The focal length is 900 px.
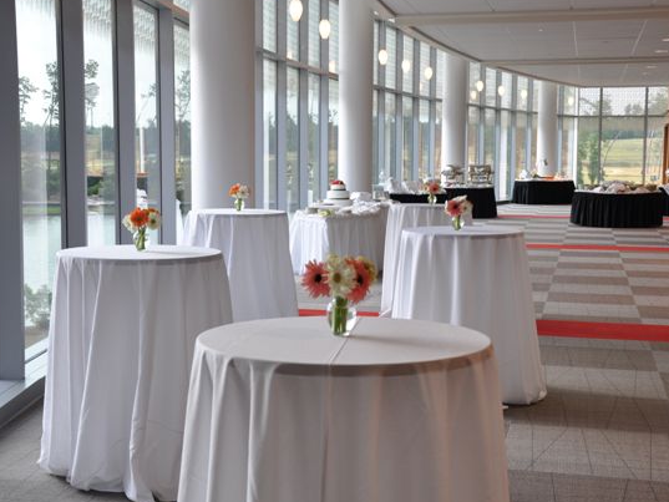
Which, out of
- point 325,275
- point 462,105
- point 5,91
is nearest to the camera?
point 325,275

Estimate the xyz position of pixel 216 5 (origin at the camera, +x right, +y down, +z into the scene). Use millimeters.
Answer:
(-1131, -2347, 8607)

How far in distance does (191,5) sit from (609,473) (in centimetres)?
643

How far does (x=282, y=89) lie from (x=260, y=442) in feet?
37.6

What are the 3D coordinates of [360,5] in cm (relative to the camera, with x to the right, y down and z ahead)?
(43, -400, 1460)

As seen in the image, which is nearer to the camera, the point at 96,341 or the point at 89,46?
the point at 96,341

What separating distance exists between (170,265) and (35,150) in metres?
2.91

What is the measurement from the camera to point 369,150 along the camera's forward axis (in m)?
15.1

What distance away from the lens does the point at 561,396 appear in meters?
5.06

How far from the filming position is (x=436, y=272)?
4.99 m

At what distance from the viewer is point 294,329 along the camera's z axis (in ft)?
9.18

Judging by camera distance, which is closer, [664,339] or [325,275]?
[325,275]

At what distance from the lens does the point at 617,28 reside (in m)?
15.1

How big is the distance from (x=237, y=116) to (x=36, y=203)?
3.09 m

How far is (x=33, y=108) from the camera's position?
242 inches

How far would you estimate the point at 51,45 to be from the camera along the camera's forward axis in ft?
21.0

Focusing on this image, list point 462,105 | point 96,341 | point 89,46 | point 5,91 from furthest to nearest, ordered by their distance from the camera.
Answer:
1. point 462,105
2. point 89,46
3. point 5,91
4. point 96,341

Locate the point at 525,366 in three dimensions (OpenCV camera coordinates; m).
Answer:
(1.04, 0.63, 4.88)

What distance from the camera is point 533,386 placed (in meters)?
4.90

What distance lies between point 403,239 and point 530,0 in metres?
8.68

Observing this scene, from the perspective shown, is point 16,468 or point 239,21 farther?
point 239,21

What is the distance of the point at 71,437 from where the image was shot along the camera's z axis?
3.76m

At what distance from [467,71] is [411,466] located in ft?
67.1
